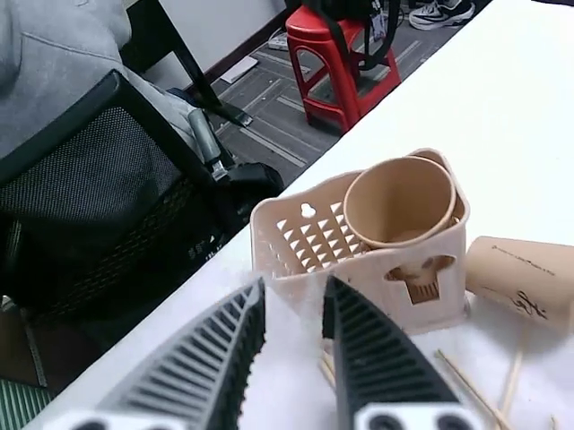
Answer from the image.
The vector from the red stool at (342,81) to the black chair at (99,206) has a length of 85.7 cm.
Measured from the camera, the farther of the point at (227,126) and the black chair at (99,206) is the point at (227,126).
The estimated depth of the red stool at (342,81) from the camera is 124.7 cm.
